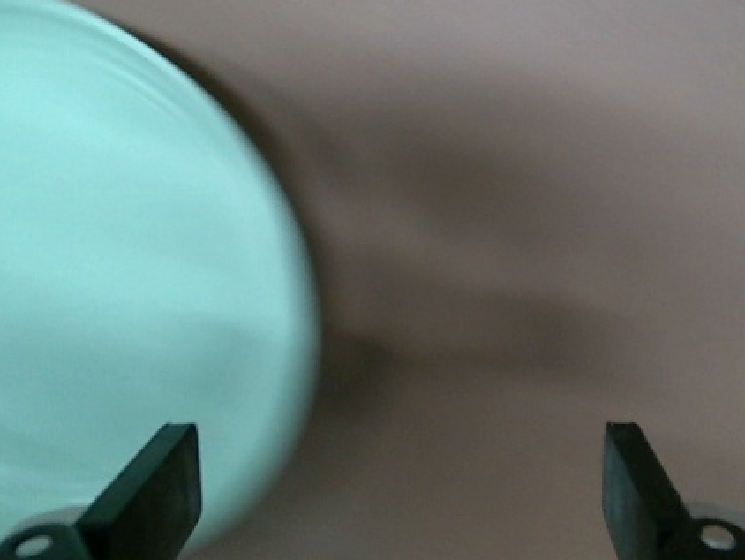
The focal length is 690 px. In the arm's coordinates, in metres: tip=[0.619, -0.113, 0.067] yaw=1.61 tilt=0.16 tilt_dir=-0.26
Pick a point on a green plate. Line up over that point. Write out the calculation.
Green plate: pixel (117, 287)
Spot straight below the gripper: (427, 308)
Error right in the image ~ -0.107 m
Error up in the image ~ 0.009 m
Image right, in the arm's axes = (cos(yaw), sin(yaw)) = (cos(1.61), sin(1.61)) = (-0.039, 0.999)
Image up, in the arm's axes = (-sin(yaw), cos(yaw)) = (-0.999, -0.039)
Move = error right * image right + error up * image up = -0.107 * (-0.039, 0.999) + 0.009 * (-0.999, -0.039) = (-0.005, -0.107) m
Target = tip + move = (0.619, -0.113) + (-0.005, -0.107) = (0.614, -0.220) m
Length of the move = sqrt((-0.005)**2 + (-0.107)**2) = 0.107 m
Lined up before moving (within 0.02 m)? 0.107 >= 0.02, so no
